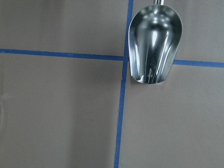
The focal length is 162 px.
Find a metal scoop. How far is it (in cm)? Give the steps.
Location: (155, 43)
Endpoints: (128, 35), (177, 49)
Size in the image = √((177 − 128)² + (49 − 35)²) = 51 px
Actual size ≈ 9.6 cm
Distance = focal length × actual size ÷ size in the image = 162 × 9.6 ÷ 51 = 30.5 cm
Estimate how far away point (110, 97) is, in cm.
35.0
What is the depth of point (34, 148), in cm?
36.9
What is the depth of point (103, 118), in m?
0.351
